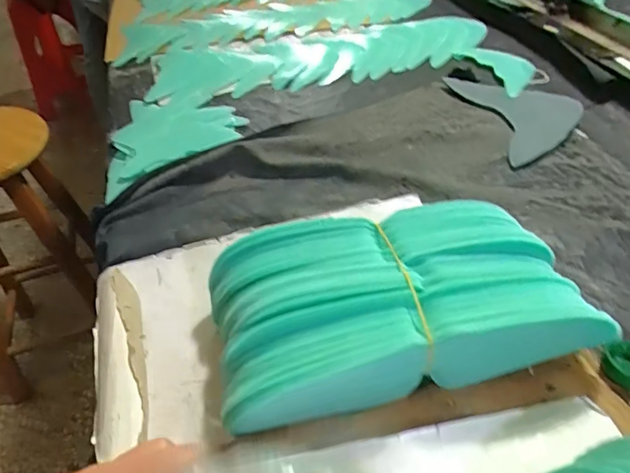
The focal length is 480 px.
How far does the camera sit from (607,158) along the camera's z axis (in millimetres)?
487

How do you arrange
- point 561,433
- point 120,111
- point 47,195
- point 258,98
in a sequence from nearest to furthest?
point 561,433 → point 258,98 → point 120,111 → point 47,195

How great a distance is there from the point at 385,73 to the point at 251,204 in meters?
0.307

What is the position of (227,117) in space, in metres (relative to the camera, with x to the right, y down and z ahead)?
(-0.102, -0.138, 0.558)

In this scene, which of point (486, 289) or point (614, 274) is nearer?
point (486, 289)

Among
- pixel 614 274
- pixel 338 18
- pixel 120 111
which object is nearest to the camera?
pixel 614 274

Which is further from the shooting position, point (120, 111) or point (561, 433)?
point (120, 111)

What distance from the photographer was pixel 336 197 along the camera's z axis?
459 mm

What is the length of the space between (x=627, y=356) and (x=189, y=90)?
20.82 inches

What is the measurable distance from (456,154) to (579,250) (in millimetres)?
164

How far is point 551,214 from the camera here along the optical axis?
0.421 metres

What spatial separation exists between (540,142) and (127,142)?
1.447ft

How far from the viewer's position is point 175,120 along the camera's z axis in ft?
1.856

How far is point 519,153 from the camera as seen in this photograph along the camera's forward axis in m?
0.481

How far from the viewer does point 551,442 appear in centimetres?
28.6

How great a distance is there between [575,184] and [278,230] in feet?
0.991

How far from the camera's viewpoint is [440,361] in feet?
0.945

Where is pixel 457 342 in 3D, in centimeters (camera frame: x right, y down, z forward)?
(8.2, 6.1, 27.7)

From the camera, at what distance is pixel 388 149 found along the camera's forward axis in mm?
500

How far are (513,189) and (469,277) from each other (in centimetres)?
17.6

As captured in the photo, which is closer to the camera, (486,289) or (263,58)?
(486,289)

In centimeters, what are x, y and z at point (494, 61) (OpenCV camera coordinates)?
(23.9, -23.3, 63.9)

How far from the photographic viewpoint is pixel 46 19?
7.821ft
